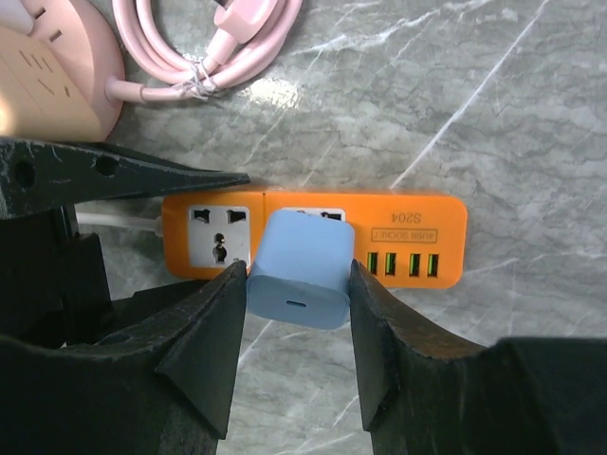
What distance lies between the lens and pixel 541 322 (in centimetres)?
22.5

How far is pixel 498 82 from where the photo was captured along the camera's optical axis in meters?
0.201

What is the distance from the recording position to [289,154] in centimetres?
21.7

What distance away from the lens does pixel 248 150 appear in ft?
0.717

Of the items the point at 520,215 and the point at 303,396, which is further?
the point at 303,396

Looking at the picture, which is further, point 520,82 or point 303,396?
point 303,396

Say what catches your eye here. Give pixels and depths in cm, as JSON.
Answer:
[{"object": "pink round extension socket", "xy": [99, 57], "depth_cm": 19.2}, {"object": "light blue charger plug", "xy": [302, 271], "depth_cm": 14.6}, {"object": "orange power strip", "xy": [410, 225], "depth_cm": 18.9}]

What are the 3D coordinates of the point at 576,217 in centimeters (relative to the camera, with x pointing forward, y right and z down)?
(21.2, 15.2, -0.4)

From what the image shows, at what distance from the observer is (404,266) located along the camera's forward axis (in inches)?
7.65

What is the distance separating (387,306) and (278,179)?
0.138 m

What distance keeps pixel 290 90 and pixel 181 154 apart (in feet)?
0.245

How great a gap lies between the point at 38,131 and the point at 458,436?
0.177 m

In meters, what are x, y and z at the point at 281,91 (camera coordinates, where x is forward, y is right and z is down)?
(0.211, -0.017, -0.076)

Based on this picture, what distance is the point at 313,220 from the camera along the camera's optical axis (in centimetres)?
17.5

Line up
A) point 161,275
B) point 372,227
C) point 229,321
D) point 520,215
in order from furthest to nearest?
1. point 161,275
2. point 520,215
3. point 372,227
4. point 229,321

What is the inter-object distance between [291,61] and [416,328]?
0.173 metres

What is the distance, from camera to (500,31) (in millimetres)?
196

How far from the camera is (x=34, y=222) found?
0.134 m
